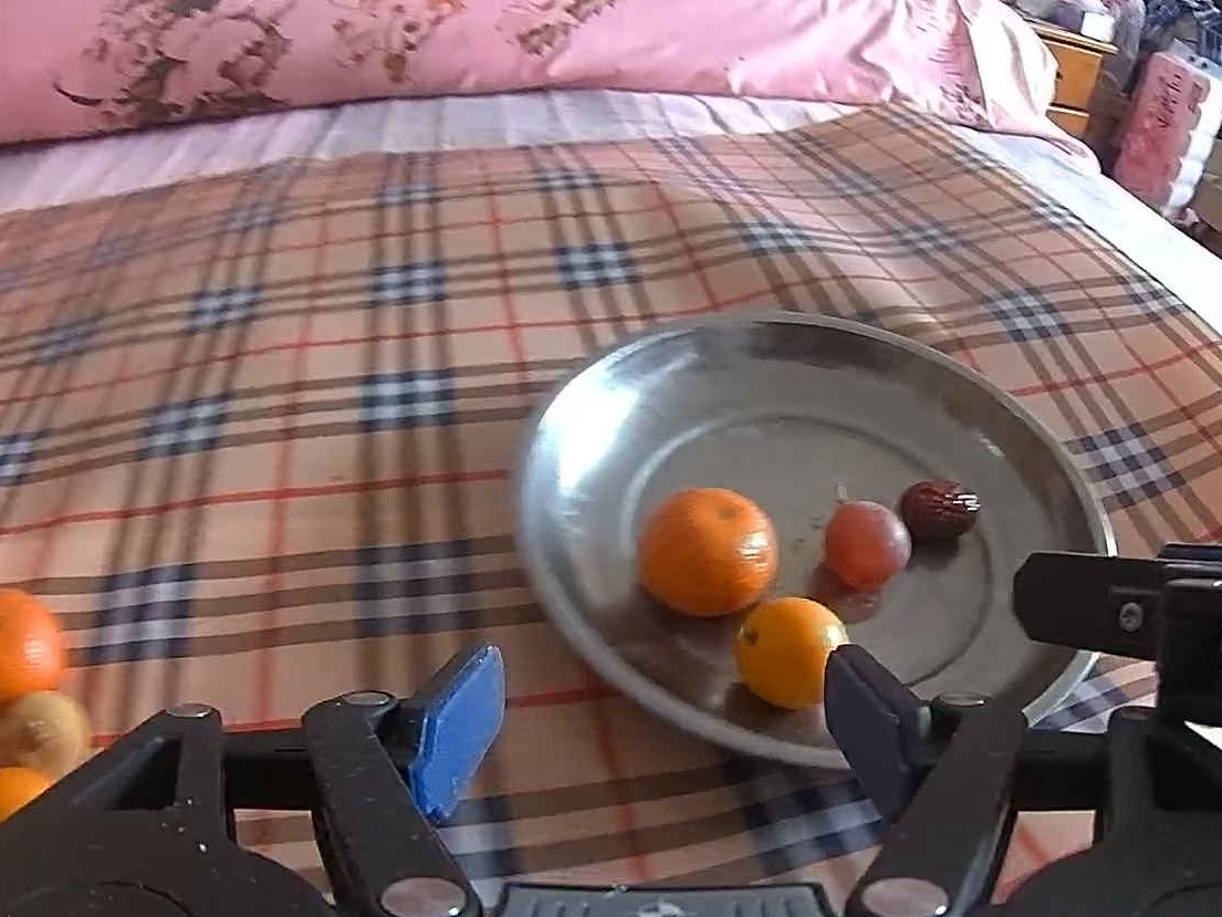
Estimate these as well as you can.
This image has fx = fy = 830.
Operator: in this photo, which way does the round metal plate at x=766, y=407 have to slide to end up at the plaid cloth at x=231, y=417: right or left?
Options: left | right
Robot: left
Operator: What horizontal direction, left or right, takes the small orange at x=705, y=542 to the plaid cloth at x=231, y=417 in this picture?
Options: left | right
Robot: left
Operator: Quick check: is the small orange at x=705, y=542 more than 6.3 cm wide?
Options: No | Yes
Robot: No
